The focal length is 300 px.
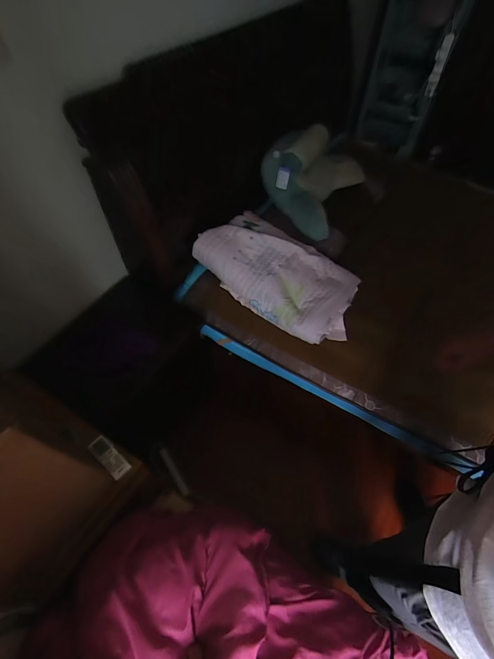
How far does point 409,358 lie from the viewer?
1103 millimetres

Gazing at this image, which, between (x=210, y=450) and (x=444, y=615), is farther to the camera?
(x=210, y=450)

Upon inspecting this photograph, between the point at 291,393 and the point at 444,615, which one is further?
the point at 291,393

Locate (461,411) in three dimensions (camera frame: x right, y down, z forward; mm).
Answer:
(787, 307, 1028)

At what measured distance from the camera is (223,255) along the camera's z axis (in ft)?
3.995

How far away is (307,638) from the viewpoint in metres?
0.437

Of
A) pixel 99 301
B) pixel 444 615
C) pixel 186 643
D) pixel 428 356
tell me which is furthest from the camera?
pixel 99 301

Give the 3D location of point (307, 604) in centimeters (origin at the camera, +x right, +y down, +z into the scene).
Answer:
(11.6, 51.8, 48.3)

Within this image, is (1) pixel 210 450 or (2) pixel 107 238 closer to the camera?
(2) pixel 107 238

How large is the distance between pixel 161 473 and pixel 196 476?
14.8 centimetres

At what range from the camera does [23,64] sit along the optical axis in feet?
2.619

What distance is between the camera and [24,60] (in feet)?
2.618

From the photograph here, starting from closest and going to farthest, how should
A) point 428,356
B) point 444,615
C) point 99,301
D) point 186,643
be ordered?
point 444,615, point 186,643, point 428,356, point 99,301

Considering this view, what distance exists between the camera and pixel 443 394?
3.463ft

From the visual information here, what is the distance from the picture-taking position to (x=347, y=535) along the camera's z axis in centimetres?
108.3

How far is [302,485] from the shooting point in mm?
1211

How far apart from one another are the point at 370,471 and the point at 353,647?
0.816 metres

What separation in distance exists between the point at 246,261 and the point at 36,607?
1133mm

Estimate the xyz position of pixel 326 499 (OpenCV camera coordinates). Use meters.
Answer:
(0.346, 0.734, 1.170)

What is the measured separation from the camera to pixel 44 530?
599 millimetres

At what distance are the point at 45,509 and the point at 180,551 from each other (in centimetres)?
32.4

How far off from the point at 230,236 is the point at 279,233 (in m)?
0.239

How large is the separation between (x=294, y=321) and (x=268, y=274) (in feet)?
0.731
